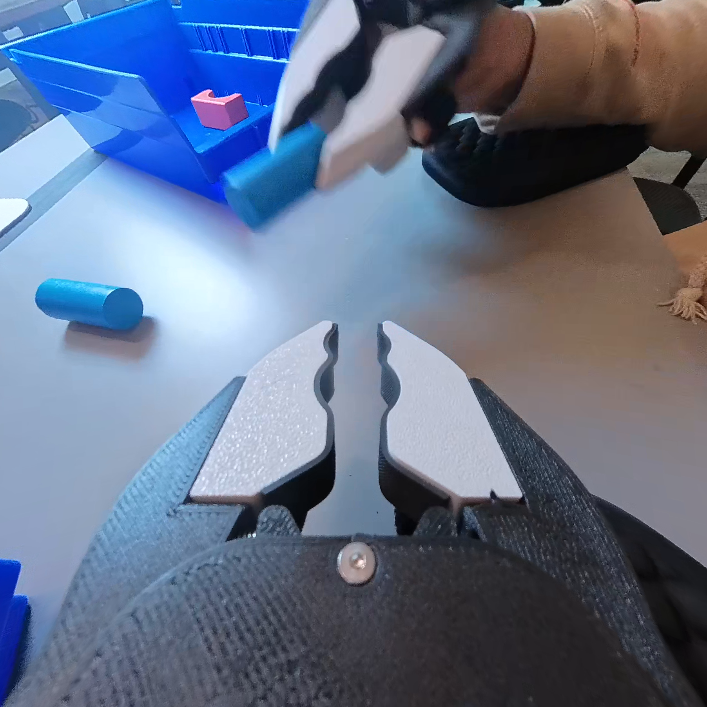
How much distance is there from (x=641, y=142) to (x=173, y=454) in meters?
0.397

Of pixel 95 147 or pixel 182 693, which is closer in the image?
pixel 182 693

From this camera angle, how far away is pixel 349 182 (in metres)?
0.304

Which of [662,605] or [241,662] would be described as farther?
[662,605]

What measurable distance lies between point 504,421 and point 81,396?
0.798 feet

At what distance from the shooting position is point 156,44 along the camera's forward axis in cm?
41.5

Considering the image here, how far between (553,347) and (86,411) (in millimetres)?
283

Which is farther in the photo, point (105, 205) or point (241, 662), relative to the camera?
point (105, 205)

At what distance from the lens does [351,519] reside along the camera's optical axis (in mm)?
148

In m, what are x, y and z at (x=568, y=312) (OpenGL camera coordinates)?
(0.135, 0.026, -0.193)

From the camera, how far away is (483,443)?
0.075 meters

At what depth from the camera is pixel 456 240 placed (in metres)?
0.241

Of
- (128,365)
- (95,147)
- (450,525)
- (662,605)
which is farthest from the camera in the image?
(95,147)

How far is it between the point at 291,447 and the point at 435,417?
3.7cm

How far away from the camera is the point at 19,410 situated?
20.3 cm

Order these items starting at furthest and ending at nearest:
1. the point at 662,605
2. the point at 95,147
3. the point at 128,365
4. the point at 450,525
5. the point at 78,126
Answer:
the point at 95,147, the point at 78,126, the point at 128,365, the point at 662,605, the point at 450,525

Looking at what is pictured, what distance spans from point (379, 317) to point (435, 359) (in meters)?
0.110

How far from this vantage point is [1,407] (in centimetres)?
20.6

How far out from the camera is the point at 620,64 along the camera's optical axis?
0.718 feet

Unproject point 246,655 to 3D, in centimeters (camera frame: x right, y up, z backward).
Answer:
(-1.4, -3.9, -4.2)

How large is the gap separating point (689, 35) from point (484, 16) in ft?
0.638

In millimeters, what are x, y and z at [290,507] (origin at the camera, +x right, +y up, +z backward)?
(-13, -34, -71)

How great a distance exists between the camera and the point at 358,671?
41 mm
